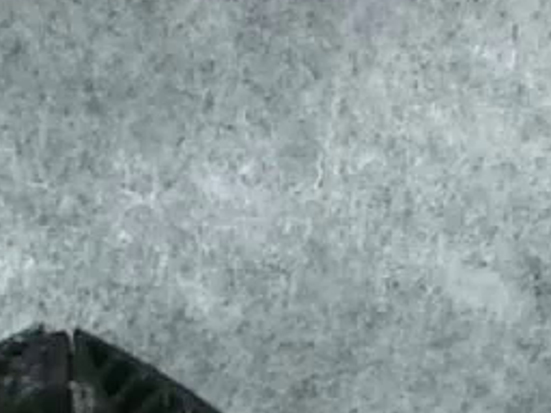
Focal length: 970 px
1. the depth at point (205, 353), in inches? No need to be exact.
Around 6in
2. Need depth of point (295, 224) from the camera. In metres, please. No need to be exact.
Around 0.17m
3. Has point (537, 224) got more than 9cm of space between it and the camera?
Yes
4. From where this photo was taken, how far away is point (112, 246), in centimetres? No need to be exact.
Around 16cm
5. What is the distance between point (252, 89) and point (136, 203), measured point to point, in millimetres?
Around 28mm
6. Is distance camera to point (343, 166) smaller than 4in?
No
